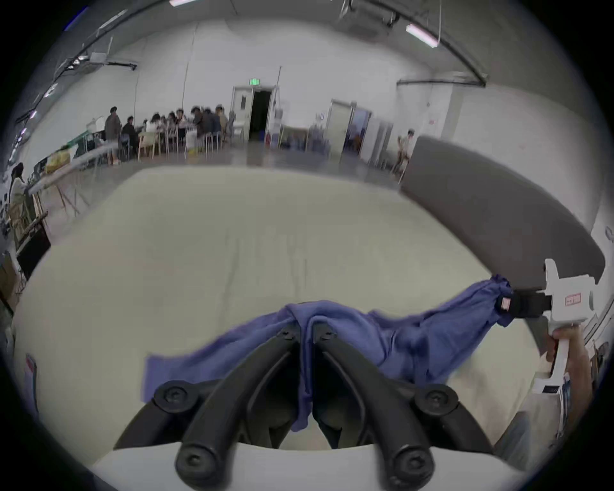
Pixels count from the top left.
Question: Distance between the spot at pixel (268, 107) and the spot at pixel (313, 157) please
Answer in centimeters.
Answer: around 280.0cm

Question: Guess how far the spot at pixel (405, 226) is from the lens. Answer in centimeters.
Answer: around 75.1cm

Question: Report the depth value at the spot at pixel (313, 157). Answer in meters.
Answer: around 5.226m

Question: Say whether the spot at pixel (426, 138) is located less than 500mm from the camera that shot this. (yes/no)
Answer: no

